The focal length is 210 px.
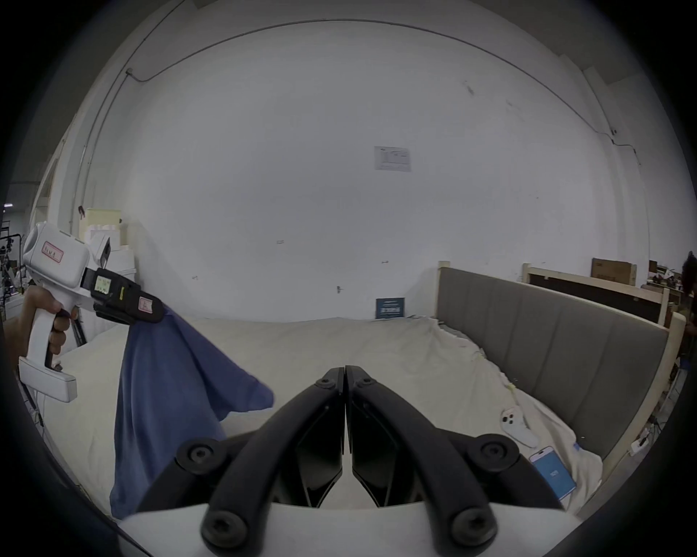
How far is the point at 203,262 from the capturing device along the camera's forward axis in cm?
113.6

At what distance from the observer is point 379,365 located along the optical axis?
2.204ft

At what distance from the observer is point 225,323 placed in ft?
3.429

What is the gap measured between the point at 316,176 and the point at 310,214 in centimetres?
23.5

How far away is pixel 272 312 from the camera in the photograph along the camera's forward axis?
3.911 feet

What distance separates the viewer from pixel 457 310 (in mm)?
871

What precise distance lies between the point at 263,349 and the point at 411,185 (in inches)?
46.29

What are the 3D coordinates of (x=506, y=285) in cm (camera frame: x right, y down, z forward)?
(52.9, 2.0, 56.3)

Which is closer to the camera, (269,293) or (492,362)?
(492,362)

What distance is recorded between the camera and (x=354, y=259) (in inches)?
46.19

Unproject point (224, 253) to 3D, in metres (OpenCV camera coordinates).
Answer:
(-0.781, -0.160, 1.135)

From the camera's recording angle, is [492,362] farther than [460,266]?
No

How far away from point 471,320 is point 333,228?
0.851m

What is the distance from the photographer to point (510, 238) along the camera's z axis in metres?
1.190

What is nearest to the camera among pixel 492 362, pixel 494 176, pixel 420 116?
pixel 492 362

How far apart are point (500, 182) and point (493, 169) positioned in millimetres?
106

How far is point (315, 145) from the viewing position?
41.96 inches

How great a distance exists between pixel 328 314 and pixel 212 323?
2.347 ft

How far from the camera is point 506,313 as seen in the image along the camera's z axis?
541mm

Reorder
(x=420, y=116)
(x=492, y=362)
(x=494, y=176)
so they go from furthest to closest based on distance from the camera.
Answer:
(x=494, y=176), (x=420, y=116), (x=492, y=362)

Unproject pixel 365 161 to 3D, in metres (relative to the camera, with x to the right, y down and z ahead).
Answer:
(0.095, -0.699, 1.092)

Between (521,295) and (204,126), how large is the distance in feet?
6.687

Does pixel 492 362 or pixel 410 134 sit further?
pixel 410 134
